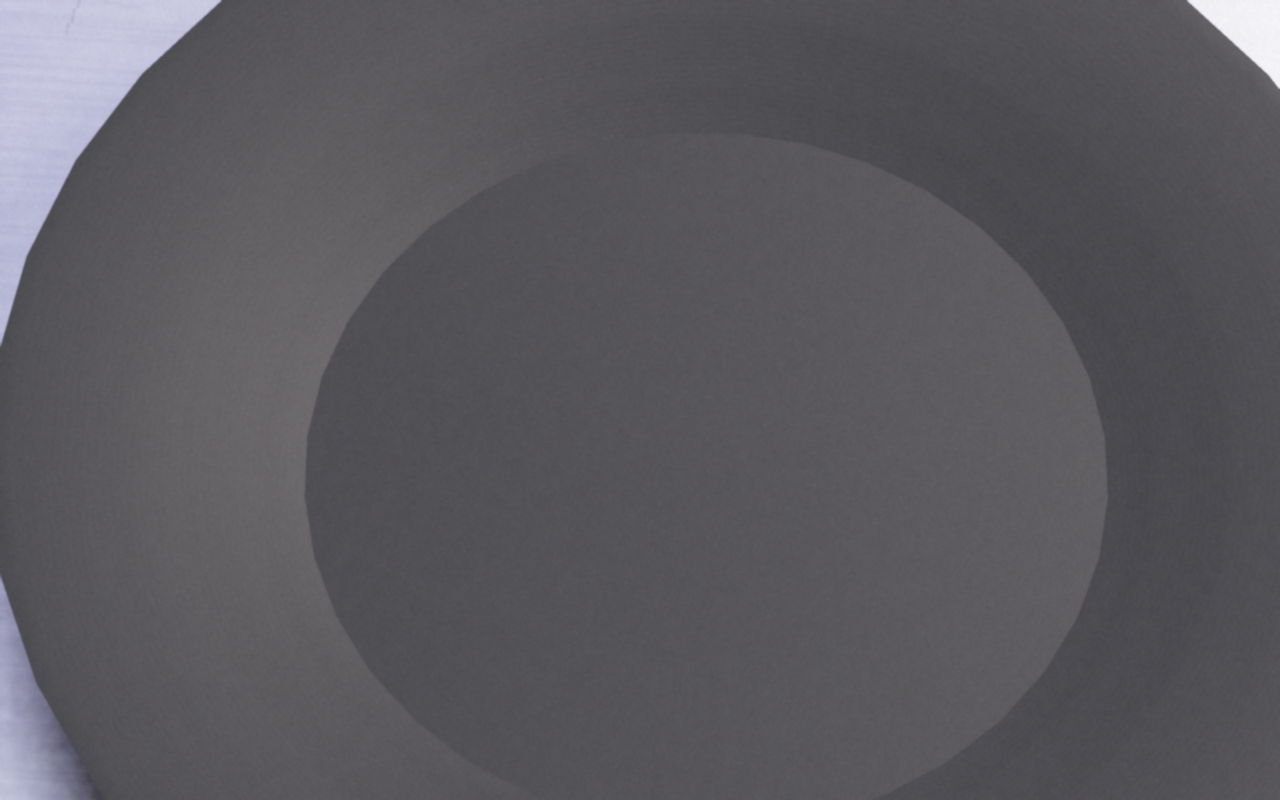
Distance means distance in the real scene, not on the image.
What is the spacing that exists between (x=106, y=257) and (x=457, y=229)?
0.173 feet

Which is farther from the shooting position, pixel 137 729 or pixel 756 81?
pixel 756 81

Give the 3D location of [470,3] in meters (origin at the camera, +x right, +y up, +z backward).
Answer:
(-0.025, 0.059, -0.710)

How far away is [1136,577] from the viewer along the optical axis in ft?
2.19

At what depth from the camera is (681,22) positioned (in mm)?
712

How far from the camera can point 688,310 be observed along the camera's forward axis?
693 mm

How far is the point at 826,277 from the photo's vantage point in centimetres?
69.6

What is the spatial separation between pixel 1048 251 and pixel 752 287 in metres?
0.04

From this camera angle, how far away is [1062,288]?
0.69 meters

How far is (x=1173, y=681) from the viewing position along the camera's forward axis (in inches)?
25.78

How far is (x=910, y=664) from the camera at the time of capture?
664 mm

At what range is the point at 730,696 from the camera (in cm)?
66.1

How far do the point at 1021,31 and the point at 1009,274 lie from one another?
0.124ft

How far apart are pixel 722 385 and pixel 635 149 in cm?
4.3

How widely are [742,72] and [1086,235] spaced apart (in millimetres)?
58

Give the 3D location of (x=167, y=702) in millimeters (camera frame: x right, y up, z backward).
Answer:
(-64, -41, -649)

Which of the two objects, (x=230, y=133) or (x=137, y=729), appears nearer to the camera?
(x=137, y=729)

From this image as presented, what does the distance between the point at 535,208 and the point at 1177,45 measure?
0.319 ft

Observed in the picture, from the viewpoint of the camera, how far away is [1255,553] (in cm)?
66.3

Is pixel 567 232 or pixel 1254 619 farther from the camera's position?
pixel 567 232

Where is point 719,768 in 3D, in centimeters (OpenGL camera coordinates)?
(1.1, -5.1, -65.6)
